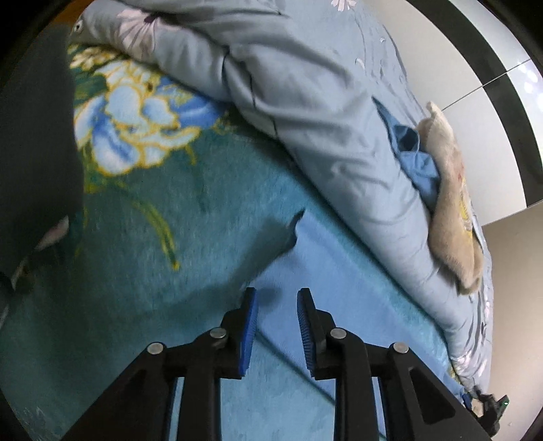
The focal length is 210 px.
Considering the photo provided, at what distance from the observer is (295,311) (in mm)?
162

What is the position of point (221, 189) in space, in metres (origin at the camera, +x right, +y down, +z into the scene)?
(-0.042, -0.039, 0.160)

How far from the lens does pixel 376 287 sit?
0.22 m

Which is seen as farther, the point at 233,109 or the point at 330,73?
the point at 233,109

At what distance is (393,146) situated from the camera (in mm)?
210

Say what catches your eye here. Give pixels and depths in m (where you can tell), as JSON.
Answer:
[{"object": "crumpled blue shirt", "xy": [417, 163], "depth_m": 0.229}, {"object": "blue garment", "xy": [339, 281], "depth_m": 0.188}, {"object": "dark folded cloth", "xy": [34, 152]}, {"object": "rolled grey-blue floral quilt", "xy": [305, 101], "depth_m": 0.148}]

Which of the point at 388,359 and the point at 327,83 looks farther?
the point at 327,83

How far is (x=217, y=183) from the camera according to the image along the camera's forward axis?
0.16m

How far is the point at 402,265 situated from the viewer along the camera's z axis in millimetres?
209

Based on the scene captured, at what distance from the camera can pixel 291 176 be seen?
0.20 meters

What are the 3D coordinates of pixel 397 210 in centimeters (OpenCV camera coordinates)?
(13.3, -3.0, 19.6)

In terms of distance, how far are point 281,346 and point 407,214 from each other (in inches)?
7.71

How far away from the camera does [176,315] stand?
121mm

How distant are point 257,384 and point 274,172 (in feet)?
0.60

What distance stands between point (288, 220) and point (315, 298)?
0.236 ft

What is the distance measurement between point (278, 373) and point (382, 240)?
162 millimetres

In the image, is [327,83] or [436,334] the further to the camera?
[436,334]

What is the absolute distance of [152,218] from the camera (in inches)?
5.11
